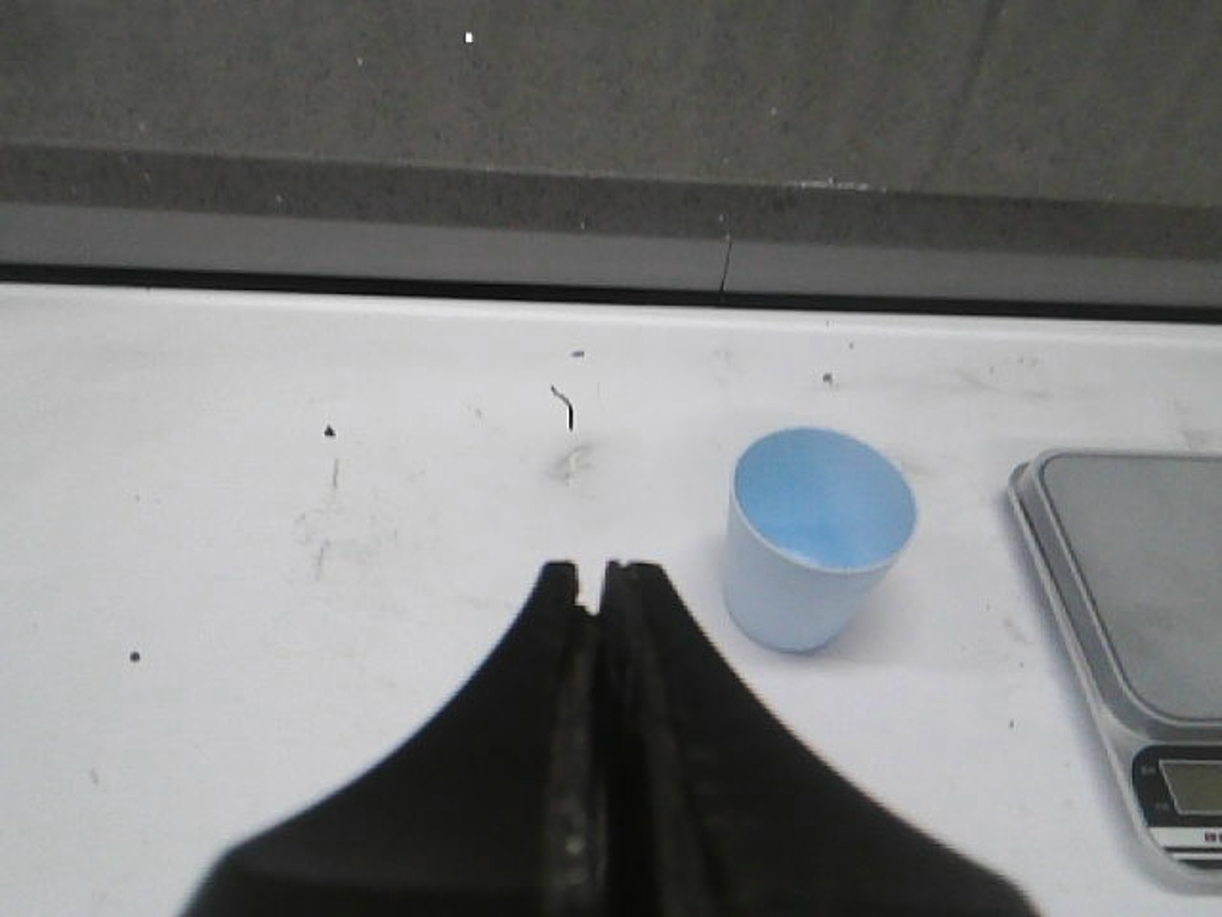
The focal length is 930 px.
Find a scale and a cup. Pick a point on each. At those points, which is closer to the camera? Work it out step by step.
Scale: pixel (1129, 631), depth ≈ 39.9 cm
Cup: pixel (816, 535), depth ≈ 44.9 cm
Comparison: 39.9 < 44.9
Answer: scale
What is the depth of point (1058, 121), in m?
0.585
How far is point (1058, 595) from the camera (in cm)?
42.9
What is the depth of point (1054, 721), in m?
0.409
